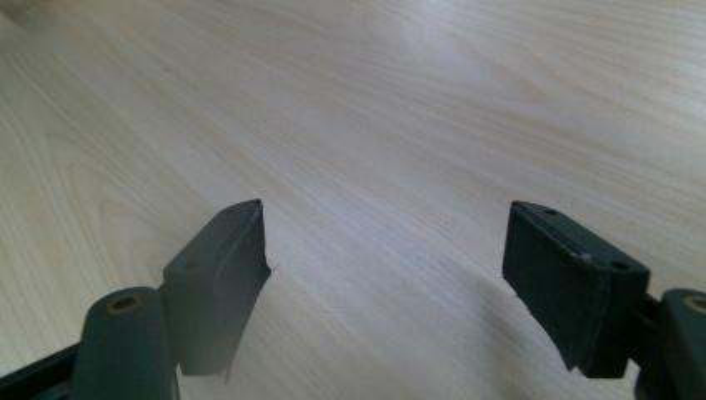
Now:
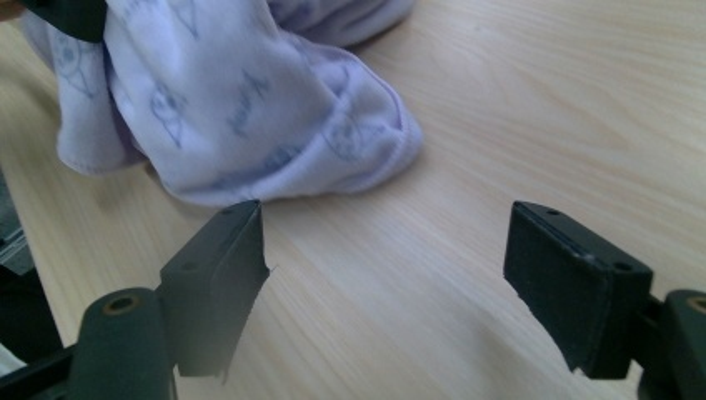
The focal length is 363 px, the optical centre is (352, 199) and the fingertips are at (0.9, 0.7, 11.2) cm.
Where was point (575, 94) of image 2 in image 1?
[498, 51]
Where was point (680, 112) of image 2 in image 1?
[593, 64]
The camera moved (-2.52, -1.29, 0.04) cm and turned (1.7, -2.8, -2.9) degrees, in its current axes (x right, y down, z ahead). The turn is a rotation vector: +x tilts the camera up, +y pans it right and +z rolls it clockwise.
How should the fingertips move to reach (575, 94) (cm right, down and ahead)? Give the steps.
In image 1: (498, 51)
Lens distortion: small
With the camera's turn undone = (498, 51) rotated by (-1.7, 2.8, 2.9) degrees = (524, 68)
Disparity in x = 524 − 575 = -51 px
Pixels from centre = 524 − 352 = 172 px
Depth = (focal length × move right − pixels from centre × move ahead) / disparity = (363 × (-2.52) − 172 × 0.04) / (-51) = (-914.76 − 6.88) / (-51) = -921.64 / (-51) = 18.1 cm
Right of the camera = (x − centre x) × depth / focal length = (575 − 352) × 18.1 / 363 = 11.1 cm
Down from the camera = (y − centre y) × depth / focal length = (94 − 199) × 18.1 / 363 = -5.2 cm
From the fingertips = (right, down, depth) − fingertips = (11.1, -5.2, 18.1) − (0.9, 0.7, 11.2) = (10.2, -5.9, 6.9) cm
Would the fingertips close on that exact spot? no
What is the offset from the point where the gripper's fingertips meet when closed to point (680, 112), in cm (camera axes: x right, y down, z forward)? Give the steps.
In image 1: (593, 64)
Lens distortion: small
With the camera's turn undone = (593, 64) rotated by (-1.7, 2.8, 2.9) degrees = (623, 85)
Disparity in x = 623 − 680 = -57 px
Pixels from centre = 623 − 352 = 271 px
Depth = (focal length × move right − pixels from centre × move ahead) / disparity = (363 × (-2.52) − 271 × 0.04) / (-57) = (-914.76 − 10.84) / (-57) = -925.6 / (-57) = 16.2 cm
Right of the camera ≈ 14.8 cm
Down from the camera ≈ -3.9 cm
From the fingertips = (right, down, depth) − fingertips = (14.8, -3.9, 16.2) − (0.9, 0.7, 11.2) = (13.9, -4.6, 5.0) cm
Would the fingertips close on that exact spot? no
